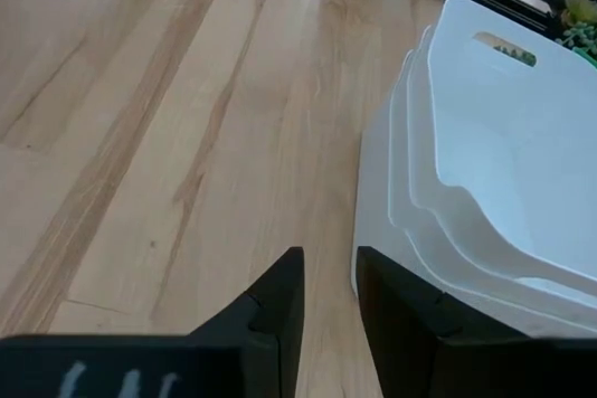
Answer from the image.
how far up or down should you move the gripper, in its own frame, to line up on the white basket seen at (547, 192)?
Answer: Go 31 millimeters down.
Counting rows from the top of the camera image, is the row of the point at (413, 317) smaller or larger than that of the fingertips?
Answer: The row number is larger for the point at (413, 317).
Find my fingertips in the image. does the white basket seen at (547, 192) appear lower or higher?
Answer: The white basket seen at (547, 192) is higher in the image.
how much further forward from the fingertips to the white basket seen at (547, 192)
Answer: 149 millimeters from the fingertips.
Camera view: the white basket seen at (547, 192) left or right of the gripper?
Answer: Should be right.
